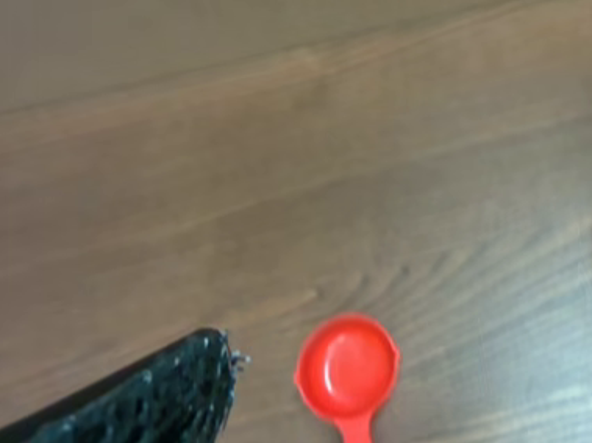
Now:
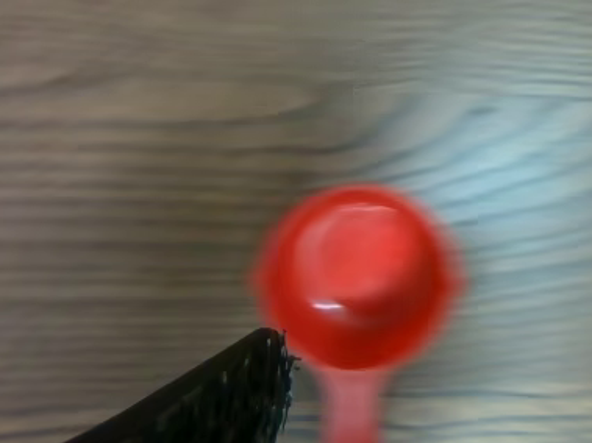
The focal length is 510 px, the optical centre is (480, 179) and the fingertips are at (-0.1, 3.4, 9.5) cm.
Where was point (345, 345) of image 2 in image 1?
[345, 407]
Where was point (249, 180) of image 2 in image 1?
[293, 342]
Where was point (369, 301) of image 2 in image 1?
[356, 381]
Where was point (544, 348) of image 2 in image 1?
[477, 392]
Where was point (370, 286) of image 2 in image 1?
[356, 373]
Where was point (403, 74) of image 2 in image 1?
[362, 265]
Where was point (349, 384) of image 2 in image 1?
[350, 426]
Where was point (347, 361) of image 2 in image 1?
[347, 415]
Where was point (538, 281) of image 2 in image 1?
[462, 353]
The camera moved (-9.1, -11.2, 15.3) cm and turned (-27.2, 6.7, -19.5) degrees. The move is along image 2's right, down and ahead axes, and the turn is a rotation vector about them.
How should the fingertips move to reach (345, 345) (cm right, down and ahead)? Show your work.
In image 1: (345, 407)
Lens distortion: small
Corrected for the turn = (345, 407) rotated by (27.2, -6.7, 19.5) degrees = (264, 94)
Shift in y = 94 - 345 = -251 px
Pixels from centre = 94 - 179 = -85 px
Depth = (focal length · move down - pixels from centre · move ahead) / shift = (510 · (-11.2) - (-85) · 15.3) / (-251) = (-5712 - (-1300.5)) / (-251) = -4411.5 / (-251) = 17.6 cm
Right of the camera = (x - centre x) · depth / focal length = (345 - 480) · 17.6 / 510 = -4.7 cm
Down from the camera = (y - centre y) · depth / focal length = (345 - 179) · 17.6 / 510 = 5.7 cm
From the fingertips = (right, down, depth) - fingertips = (-4.7, 5.7, 17.6) - (-0.1, 3.4, 9.5) = (-4.6, 2.3, 8.1) cm
Between the fingers? no
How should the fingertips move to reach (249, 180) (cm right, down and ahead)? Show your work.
In image 1: (293, 342)
Lens distortion: small
Corrected for the turn = (293, 342) rotated by (27.2, -6.7, 19.5) degrees = (219, 14)
Shift in y = 14 - 180 = -166 px
Pixels from centre = 14 - 179 = -165 px
Depth = (focal length · move down - pixels from centre · move ahead) / shift = (510 · (-11.2) - (-165) · 15.3) / (-166) = (-5712 - (-2524.5)) / (-166) = -3187.5 / (-166) = 19.2 cm
Right of the camera = (x - centre x) · depth / focal length = (249 - 480) · 19.2 / 510 = -8.7 cm
Down from the camera = (y - centre y) · depth / focal length = (180 - 179) · 19.2 / 510 = 0.0 cm
From the fingertips = (right, down, depth) - fingertips = (-8.7, 0.0, 19.2) - (-0.1, 3.4, 9.5) = (-8.6, -3.4, 9.7) cm
Between the fingers? no
